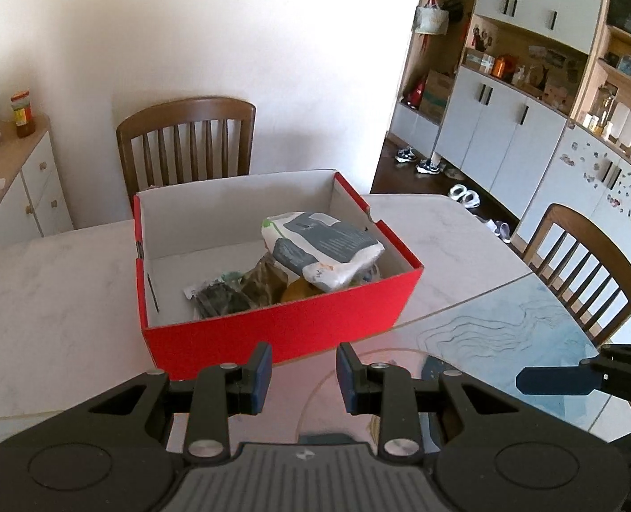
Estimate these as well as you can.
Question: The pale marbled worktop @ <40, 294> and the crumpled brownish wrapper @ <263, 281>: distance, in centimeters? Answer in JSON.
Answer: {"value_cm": 31.7}

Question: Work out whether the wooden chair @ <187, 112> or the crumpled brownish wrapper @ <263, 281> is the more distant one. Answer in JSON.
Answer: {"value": "wooden chair"}

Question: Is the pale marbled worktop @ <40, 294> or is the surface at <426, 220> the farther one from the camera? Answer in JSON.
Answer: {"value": "surface at <426, 220>"}

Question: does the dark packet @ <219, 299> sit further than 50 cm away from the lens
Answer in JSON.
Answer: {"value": false}

